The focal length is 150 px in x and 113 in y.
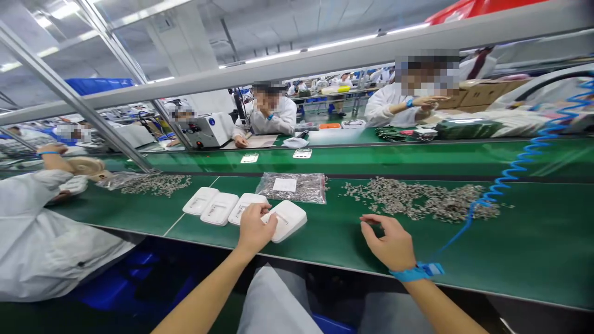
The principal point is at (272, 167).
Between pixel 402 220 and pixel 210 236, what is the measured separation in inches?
21.25

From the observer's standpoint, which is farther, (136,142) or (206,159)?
(136,142)

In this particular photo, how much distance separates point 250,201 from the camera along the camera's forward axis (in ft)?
1.56

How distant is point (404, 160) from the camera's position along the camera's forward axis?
1.34 metres

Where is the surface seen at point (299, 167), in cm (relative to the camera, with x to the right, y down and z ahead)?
(25.0, -0.2, 133.7)

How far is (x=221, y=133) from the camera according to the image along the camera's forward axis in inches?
42.66

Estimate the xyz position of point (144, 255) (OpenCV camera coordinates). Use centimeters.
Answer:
(-56.2, 51.4, 64.2)

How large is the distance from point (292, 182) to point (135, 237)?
2.512 ft

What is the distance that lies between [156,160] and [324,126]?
2.85m

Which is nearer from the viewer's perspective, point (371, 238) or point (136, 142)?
point (371, 238)

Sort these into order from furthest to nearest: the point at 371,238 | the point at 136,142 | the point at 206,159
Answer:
the point at 136,142, the point at 206,159, the point at 371,238

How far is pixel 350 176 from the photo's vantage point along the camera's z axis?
146.2cm

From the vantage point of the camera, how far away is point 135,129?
144.7cm

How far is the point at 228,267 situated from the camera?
265mm

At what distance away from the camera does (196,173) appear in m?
1.52

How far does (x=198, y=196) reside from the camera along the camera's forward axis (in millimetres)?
544

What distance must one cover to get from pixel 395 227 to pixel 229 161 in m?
1.08

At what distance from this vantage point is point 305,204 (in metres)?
0.48

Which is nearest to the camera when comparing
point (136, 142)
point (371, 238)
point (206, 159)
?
point (371, 238)

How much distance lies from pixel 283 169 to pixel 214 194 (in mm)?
924

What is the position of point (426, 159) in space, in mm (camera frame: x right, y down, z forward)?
(1401, -99, 1319)

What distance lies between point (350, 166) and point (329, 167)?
19.7 cm

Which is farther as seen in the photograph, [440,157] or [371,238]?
[440,157]
